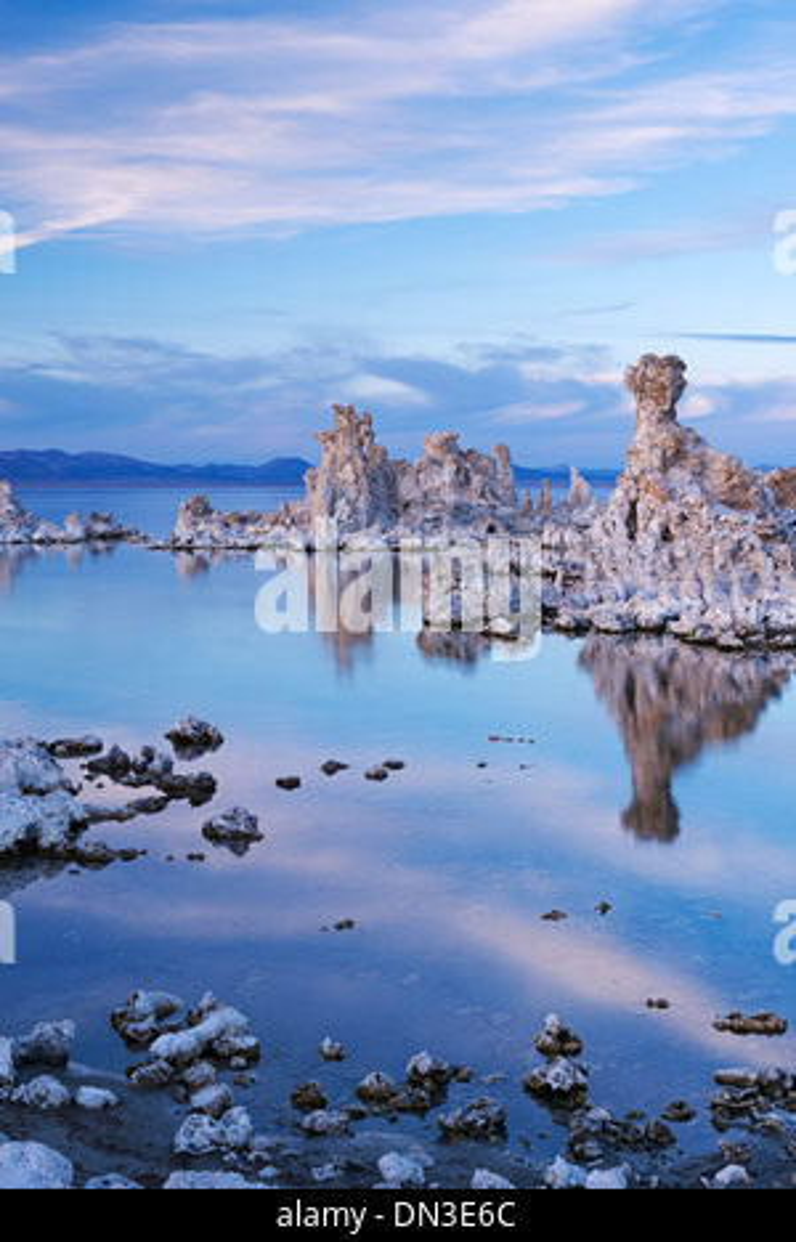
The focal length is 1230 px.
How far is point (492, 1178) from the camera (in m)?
7.043
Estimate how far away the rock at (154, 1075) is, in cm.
859.4
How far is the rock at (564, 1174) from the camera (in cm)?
712.7
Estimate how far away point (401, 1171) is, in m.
7.191
